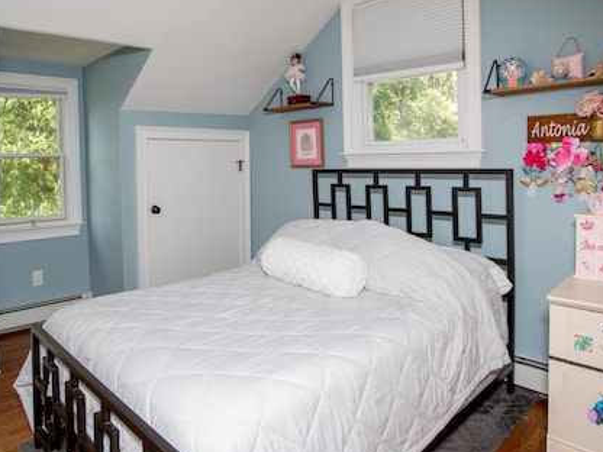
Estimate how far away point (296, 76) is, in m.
3.48
